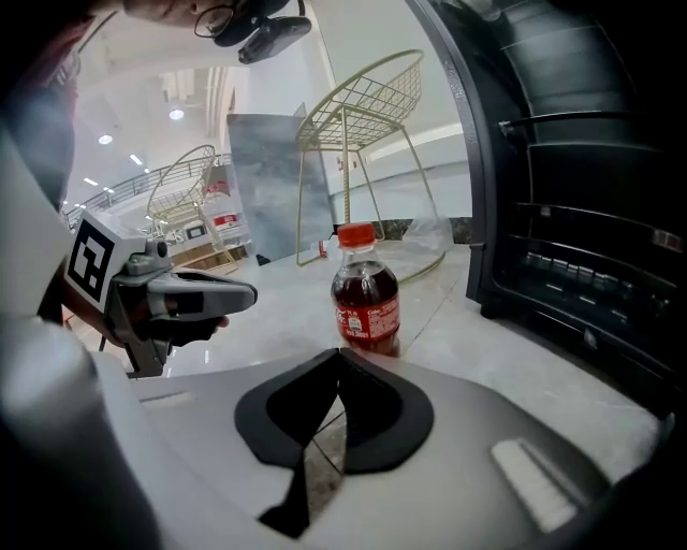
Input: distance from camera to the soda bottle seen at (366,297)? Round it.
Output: ~11 cm
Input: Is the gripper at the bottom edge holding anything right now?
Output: It doesn't appear to be holding anything.
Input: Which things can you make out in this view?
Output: I can see a bottle of dark drink with a red cap, wire-frame stands with baskets, a black open-fronted unit with shelves, another gripper with a black-and-white marker, and part of a person.
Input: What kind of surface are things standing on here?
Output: They are standing on a pale, glossy, stone-like surface.
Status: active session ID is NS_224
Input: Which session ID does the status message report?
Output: The status message reports session ID NS_224.
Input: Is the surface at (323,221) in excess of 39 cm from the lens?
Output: yes
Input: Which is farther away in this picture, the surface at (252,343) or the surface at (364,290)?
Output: the surface at (252,343)
